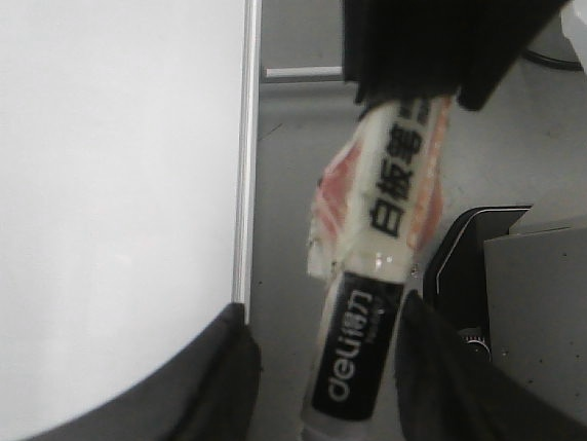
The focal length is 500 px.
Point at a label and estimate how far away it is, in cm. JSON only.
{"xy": [363, 318], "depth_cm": 9.9}
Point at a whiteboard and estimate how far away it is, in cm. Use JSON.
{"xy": [121, 89], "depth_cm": 32.7}
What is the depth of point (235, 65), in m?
0.414
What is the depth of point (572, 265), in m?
0.608
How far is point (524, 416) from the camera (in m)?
0.075
